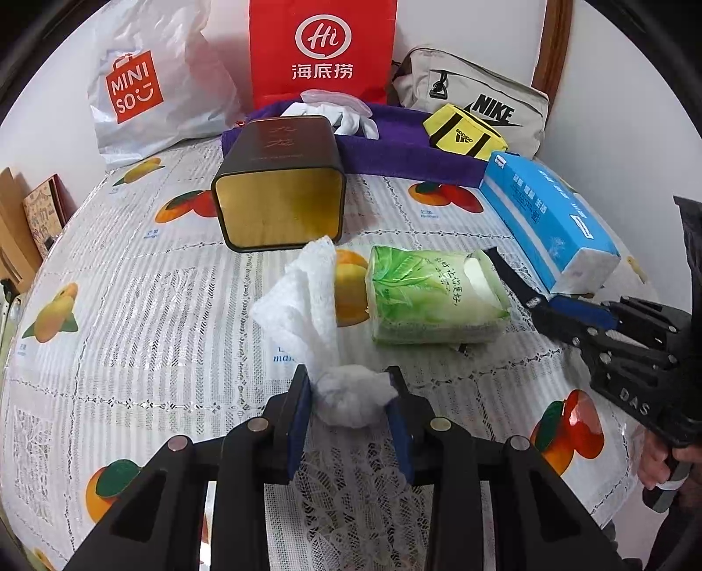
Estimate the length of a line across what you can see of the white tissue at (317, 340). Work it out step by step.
Physical size ≈ 7.5 cm
Endpoints: (286, 266), (355, 427)
Size in pixels = √((355 − 286)² + (427 − 266)²) = 175 px
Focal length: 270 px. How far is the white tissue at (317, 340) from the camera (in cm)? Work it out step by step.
Depth = focal length × physical size ÷ size in pixels = 270 × 7.5 ÷ 175 = 11.6 cm
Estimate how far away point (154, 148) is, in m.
0.275
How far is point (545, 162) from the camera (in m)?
0.532
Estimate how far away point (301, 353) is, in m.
0.108
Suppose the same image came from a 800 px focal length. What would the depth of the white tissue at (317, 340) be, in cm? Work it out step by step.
Depth = focal length × physical size ÷ size in pixels = 800 × 7.5 ÷ 175 = 34.3 cm
